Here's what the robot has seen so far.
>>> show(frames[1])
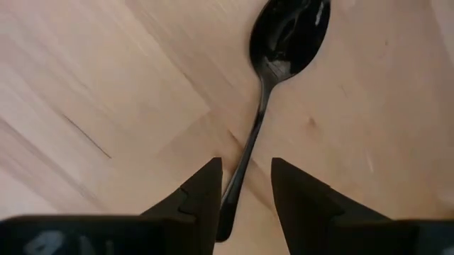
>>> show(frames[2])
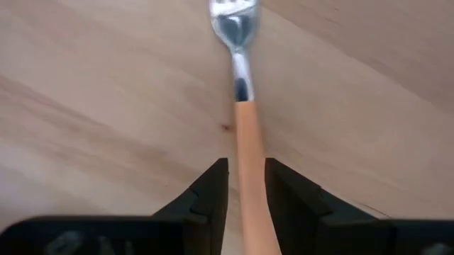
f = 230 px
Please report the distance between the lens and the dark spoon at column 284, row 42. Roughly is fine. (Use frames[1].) 124mm
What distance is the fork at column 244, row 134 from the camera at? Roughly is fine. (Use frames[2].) 121mm
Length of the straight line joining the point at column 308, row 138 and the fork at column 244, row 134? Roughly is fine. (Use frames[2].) 35mm
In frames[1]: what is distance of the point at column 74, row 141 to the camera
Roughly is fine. 131mm
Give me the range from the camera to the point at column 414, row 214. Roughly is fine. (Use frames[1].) 177mm
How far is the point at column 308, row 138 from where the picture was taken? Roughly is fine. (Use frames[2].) 124mm
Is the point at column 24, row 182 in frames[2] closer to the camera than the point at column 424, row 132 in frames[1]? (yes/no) yes
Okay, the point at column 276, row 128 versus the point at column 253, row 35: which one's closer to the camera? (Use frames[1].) the point at column 253, row 35
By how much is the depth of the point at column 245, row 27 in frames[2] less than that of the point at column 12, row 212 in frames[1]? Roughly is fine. 25mm
